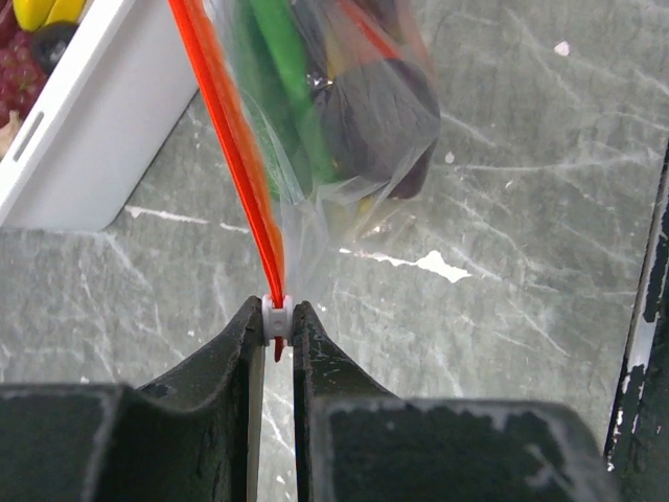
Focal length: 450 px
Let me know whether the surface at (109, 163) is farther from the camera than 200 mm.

Yep

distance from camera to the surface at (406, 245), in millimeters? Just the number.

350

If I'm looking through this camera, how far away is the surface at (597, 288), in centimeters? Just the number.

31.2

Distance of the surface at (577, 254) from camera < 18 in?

Yep

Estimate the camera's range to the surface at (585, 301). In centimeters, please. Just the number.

31.3

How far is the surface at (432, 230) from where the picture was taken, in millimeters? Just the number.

346

